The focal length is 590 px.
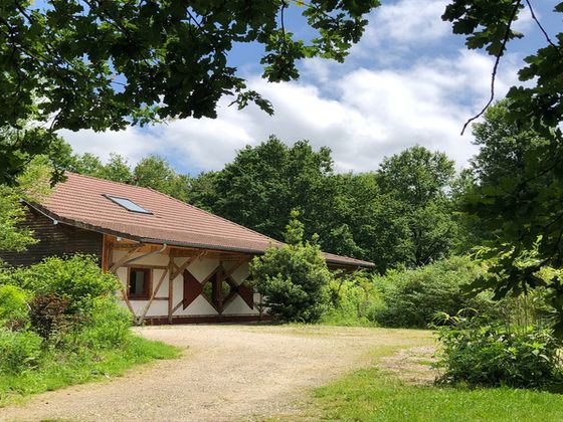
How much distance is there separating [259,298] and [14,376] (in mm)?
13613

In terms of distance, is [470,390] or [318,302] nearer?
[470,390]

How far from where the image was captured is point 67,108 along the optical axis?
393cm

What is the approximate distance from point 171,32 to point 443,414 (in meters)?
3.82

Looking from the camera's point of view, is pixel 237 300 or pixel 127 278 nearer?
pixel 127 278

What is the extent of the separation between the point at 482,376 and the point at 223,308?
42.6 ft

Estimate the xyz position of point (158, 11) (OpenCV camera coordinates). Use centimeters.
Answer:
(-64, -104, 304)

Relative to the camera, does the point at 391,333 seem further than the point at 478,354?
Yes

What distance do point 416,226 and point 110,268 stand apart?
28054 millimetres

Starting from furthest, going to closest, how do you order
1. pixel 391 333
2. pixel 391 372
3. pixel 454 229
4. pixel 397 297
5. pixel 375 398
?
pixel 454 229 > pixel 397 297 > pixel 391 333 > pixel 391 372 > pixel 375 398

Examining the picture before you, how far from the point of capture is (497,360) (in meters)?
6.63

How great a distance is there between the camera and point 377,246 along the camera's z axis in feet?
125

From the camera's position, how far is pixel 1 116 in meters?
3.53

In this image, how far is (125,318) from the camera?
31.0ft

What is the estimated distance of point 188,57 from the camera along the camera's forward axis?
119 inches

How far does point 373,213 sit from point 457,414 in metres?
34.0

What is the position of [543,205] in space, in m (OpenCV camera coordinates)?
(0.91, -0.02, 2.11)

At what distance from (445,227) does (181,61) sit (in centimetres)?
3726

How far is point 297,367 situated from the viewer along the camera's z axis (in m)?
8.35

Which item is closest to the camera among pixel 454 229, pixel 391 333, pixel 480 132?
pixel 391 333

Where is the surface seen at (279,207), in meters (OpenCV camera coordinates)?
(-0.11, -0.22, 37.40)

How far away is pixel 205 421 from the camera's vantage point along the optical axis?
5.08 meters

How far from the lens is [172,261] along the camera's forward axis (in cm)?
1661
